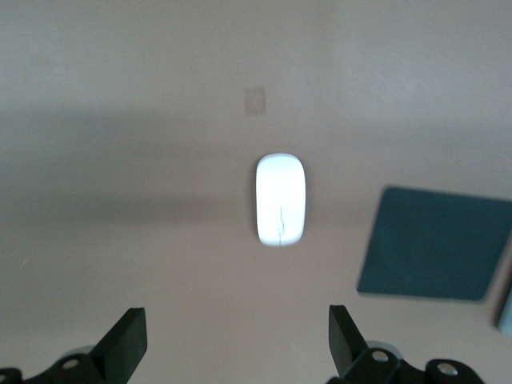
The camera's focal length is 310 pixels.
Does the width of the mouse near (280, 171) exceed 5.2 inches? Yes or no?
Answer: no
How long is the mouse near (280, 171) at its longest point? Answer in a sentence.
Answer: It measures roughly 4.5 inches.
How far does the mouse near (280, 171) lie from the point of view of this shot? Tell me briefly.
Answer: Roughly 14.2 inches.
